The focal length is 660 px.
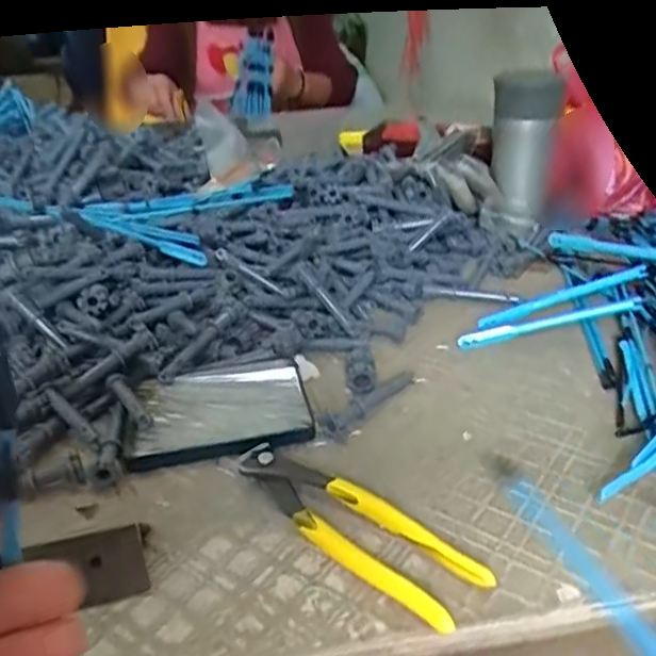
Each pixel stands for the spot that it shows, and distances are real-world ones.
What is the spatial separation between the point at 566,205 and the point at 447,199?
0.499ft

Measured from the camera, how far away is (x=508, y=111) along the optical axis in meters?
0.711

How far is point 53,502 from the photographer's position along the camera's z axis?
410 mm

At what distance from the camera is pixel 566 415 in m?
0.460

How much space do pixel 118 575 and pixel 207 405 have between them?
16.0cm

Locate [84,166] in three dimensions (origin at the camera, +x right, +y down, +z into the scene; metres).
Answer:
(-0.284, -0.188, 0.774)

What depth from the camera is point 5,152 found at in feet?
2.592

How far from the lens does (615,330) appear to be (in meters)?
0.539

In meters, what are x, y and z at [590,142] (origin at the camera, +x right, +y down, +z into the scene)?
(0.280, -0.198, 0.708)

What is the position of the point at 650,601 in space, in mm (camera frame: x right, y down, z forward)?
(162, 137, 333)

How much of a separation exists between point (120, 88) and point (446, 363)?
1457 mm

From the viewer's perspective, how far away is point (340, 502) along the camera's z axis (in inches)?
15.37

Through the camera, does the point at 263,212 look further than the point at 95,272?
Yes

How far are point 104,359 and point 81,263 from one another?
4.34 inches

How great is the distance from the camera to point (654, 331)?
52.2cm

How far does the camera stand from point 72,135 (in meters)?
0.756

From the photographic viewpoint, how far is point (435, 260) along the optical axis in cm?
65.7

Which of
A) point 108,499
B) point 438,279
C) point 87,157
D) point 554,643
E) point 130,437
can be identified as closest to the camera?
point 554,643

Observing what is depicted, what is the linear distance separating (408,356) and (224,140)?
1.262 feet

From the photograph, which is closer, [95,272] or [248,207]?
[95,272]

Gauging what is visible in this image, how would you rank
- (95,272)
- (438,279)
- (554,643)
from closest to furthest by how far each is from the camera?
(554,643) < (95,272) < (438,279)

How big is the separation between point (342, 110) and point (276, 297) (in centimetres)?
107.4

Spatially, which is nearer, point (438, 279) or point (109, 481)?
point (109, 481)
